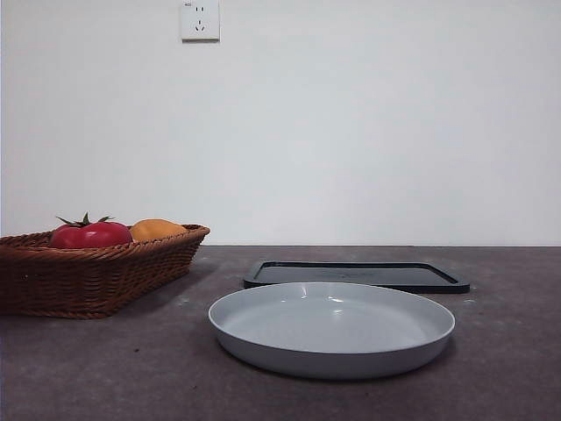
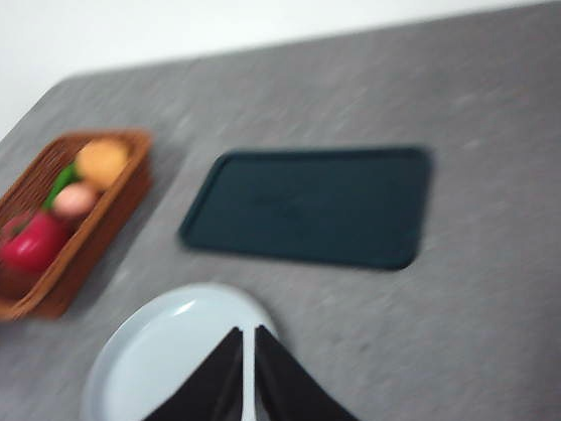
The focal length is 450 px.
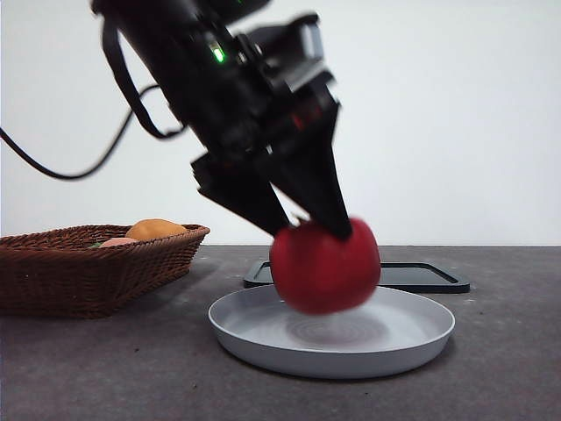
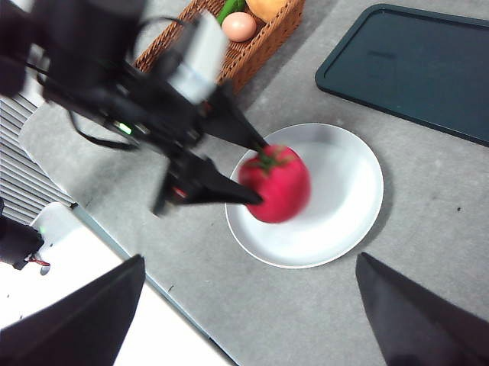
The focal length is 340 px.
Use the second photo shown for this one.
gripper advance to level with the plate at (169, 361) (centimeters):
25
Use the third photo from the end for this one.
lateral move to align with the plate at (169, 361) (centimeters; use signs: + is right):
-7
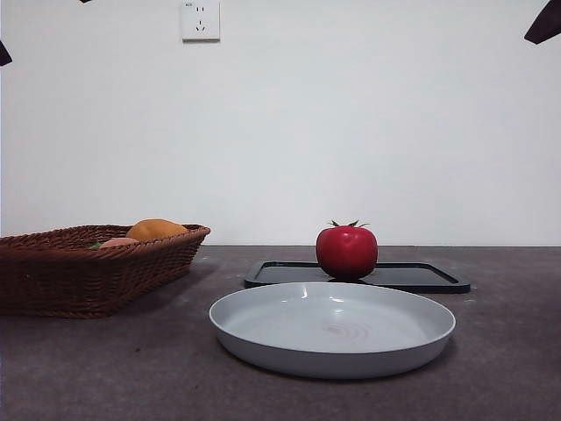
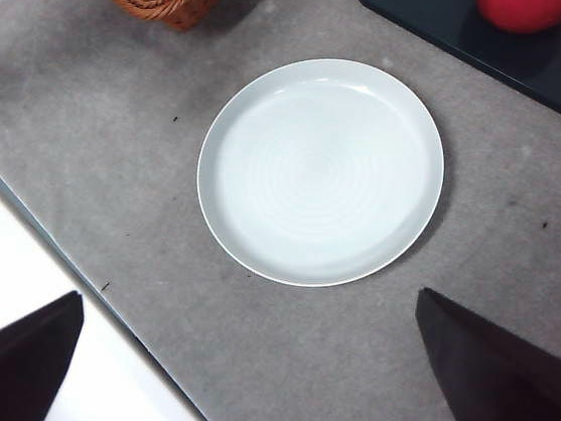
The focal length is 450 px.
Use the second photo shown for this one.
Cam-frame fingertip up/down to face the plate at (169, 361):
down
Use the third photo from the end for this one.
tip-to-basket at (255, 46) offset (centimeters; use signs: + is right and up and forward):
1, 7, 41
